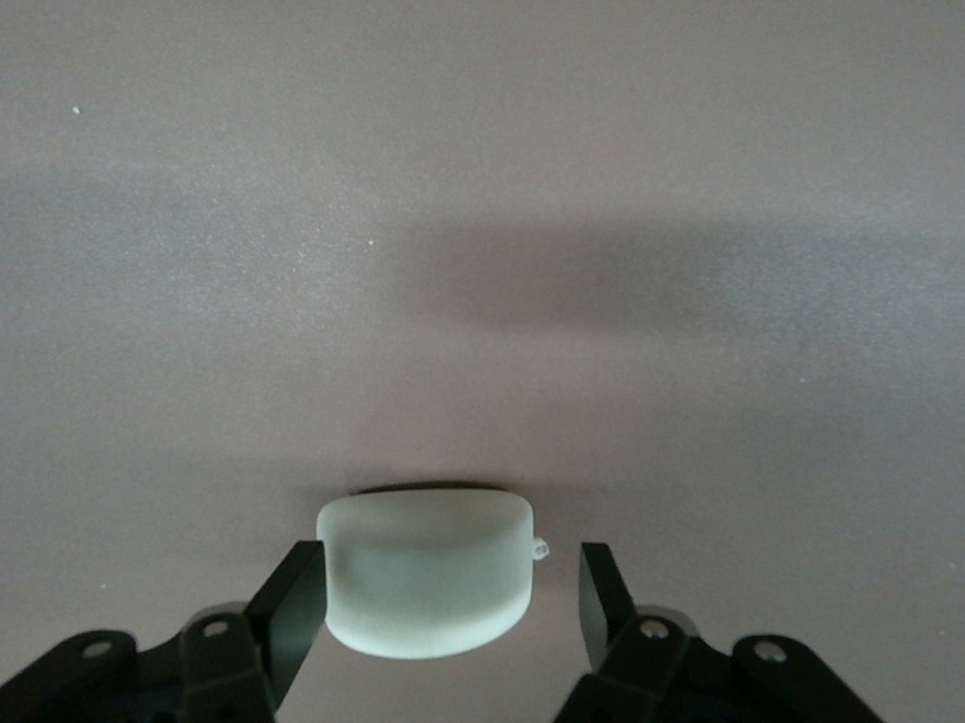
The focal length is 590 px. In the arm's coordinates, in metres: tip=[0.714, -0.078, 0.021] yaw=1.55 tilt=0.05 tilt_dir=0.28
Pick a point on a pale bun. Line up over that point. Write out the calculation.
Pale bun: pixel (431, 573)
Going straight down, the gripper lands at: (450, 588)
Offset right in the picture ≈ -0.003 m
Offset up in the picture ≈ 0.014 m
Picture right, in the arm's axes = (cos(yaw), sin(yaw)) = (cos(1.55), sin(1.55)) = (0.021, 1.000)
Picture up, in the arm's axes = (-sin(yaw), cos(yaw)) = (-1.000, 0.021)
Move = offset right · picture right + offset up · picture up = -0.003 · (0.021, 1.000) + 0.014 · (-1.000, 0.021) = (-0.014, -0.003) m
Goal = tip + move = (0.714, -0.078) + (-0.014, -0.003) = (0.700, -0.081) m
Distance to move = √((-0.014)² + (-0.003)²) = 0.014 m
Lined up already (within 0.02 m)? 0.014 < 0.02, so yes
